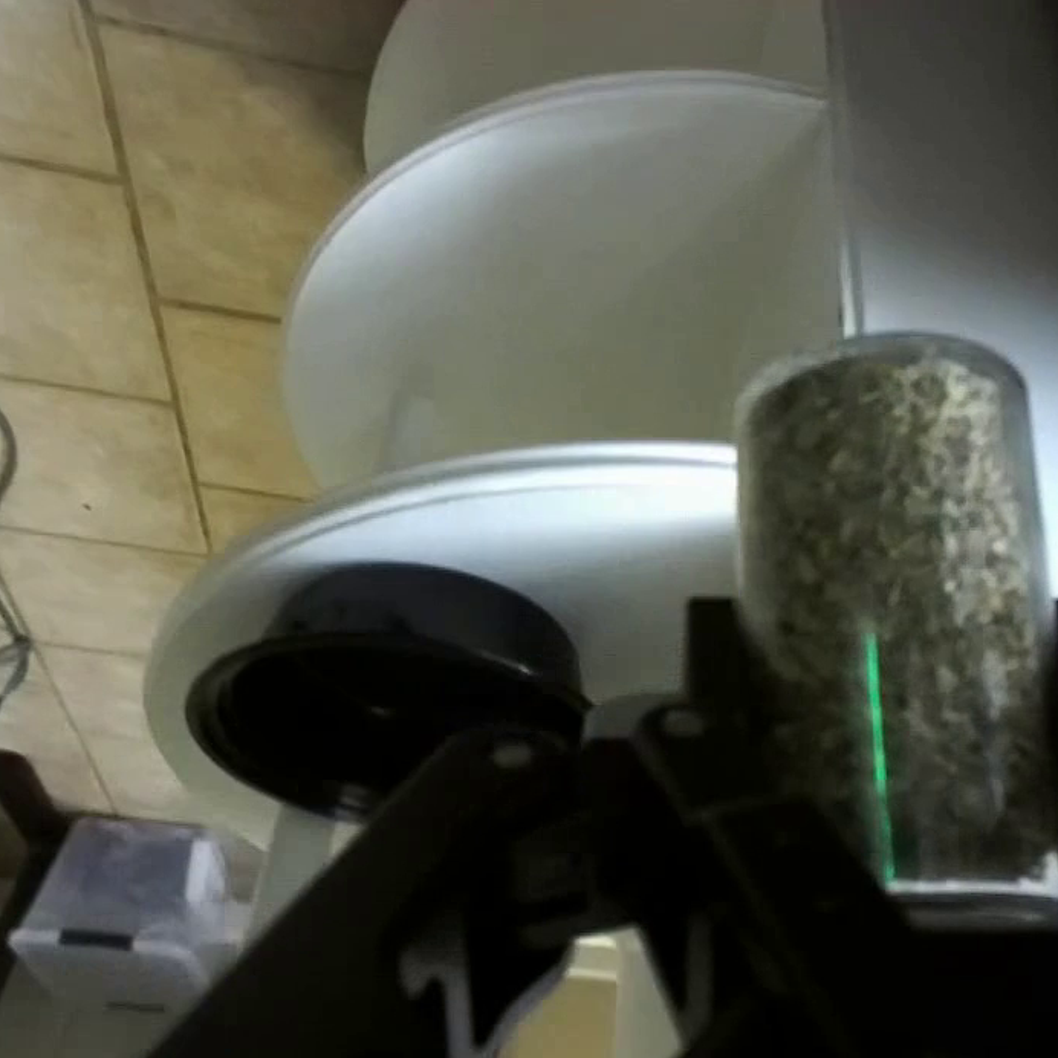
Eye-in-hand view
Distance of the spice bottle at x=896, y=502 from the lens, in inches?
5.9 inches

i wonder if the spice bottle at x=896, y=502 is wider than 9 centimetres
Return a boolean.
False

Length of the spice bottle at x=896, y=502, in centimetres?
7.4 centimetres

